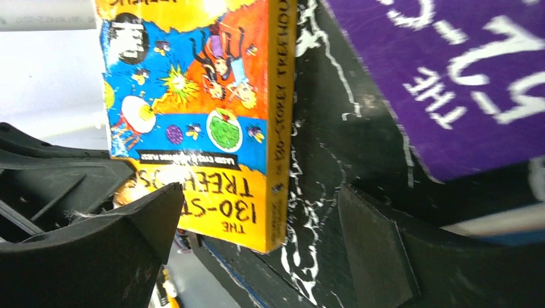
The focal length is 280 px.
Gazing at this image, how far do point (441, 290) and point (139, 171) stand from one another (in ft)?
0.684

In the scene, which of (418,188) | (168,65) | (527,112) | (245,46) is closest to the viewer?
(527,112)

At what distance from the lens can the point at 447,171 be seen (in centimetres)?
8.7

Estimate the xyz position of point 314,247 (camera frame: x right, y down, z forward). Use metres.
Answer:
(0.029, 0.063, 0.193)

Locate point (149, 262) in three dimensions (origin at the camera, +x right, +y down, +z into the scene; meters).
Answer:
(-0.049, 0.042, 0.109)

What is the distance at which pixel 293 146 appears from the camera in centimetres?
17.7

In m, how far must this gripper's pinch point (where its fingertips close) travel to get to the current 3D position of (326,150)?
0.043

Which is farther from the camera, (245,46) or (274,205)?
(274,205)

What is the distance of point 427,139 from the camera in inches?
3.46

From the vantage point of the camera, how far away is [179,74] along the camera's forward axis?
17.5cm

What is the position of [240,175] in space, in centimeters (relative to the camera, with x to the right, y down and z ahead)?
(-2.1, 1.2, 17.7)

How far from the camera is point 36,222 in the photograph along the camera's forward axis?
8.01 inches

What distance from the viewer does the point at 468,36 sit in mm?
70

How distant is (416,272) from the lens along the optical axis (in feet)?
0.232

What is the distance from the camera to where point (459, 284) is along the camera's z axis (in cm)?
5.6

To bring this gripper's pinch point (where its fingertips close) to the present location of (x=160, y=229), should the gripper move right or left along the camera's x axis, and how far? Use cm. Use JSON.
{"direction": "left", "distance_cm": 4.1}

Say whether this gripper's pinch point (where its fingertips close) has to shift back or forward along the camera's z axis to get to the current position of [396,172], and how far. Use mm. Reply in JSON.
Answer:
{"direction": "back", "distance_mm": 24}

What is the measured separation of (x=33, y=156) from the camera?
21.7 cm

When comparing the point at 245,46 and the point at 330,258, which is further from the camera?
the point at 330,258

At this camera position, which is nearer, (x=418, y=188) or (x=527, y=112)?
(x=527, y=112)

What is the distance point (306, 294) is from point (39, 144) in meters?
0.251

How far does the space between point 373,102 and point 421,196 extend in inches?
1.79

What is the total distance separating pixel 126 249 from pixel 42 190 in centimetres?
17.3

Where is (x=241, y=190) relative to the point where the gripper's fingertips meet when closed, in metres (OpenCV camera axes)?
(-0.013, 0.004, 0.032)

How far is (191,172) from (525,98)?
176 millimetres

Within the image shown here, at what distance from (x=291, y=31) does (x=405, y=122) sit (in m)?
0.082

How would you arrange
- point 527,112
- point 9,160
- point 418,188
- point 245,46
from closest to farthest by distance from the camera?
point 527,112 → point 418,188 → point 245,46 → point 9,160
